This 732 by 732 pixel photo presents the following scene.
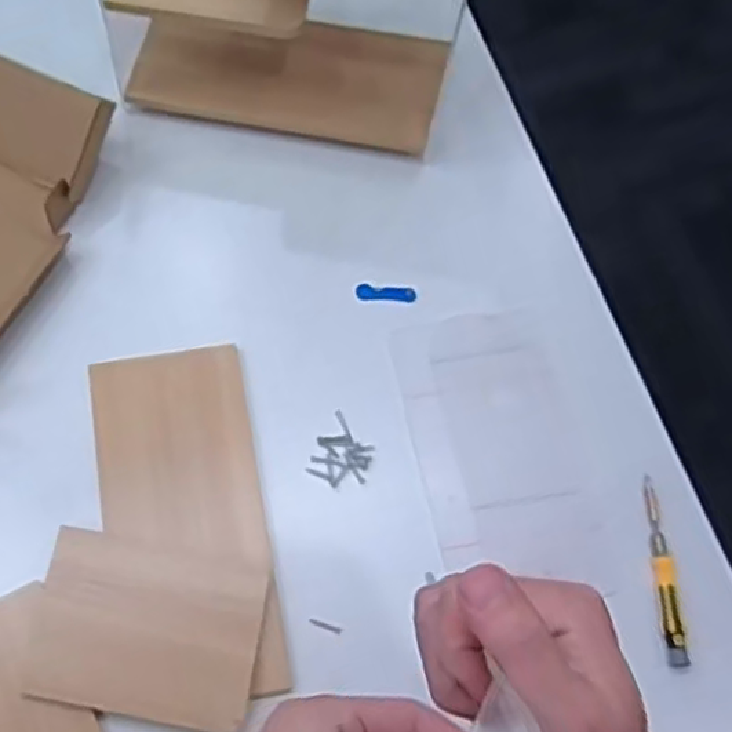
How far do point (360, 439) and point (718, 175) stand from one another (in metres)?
1.233

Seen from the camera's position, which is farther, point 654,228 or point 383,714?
point 654,228

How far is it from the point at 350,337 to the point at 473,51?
1.267ft

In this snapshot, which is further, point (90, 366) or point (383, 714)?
point (90, 366)

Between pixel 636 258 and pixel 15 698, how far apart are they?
1556 mm

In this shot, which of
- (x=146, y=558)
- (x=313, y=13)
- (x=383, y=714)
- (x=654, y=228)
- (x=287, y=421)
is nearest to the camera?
(x=383, y=714)

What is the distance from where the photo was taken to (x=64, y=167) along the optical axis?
0.936 m

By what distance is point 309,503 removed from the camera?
81.5 centimetres

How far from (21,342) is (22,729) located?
37.9 centimetres

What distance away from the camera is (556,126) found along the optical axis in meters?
1.990

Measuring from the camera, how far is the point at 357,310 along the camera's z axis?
0.904m

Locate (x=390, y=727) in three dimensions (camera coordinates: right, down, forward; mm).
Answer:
(8, 132, 308)

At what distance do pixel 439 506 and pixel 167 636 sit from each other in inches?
11.04

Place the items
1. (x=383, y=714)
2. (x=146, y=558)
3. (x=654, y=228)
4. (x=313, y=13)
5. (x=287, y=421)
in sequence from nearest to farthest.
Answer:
1. (x=383, y=714)
2. (x=146, y=558)
3. (x=287, y=421)
4. (x=313, y=13)
5. (x=654, y=228)

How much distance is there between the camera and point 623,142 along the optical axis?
189.1cm

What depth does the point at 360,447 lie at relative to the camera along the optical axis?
843 millimetres

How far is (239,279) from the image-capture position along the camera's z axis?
90.4cm

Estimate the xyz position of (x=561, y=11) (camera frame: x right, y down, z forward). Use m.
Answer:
(0.430, -0.804, 2.143)

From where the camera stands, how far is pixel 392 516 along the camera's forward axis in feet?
2.682

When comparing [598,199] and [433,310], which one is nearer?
[433,310]

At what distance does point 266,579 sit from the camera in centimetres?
75.3

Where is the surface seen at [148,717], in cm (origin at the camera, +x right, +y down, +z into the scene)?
(-18.9, 30.6, 70.4)

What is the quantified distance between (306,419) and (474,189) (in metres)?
0.317
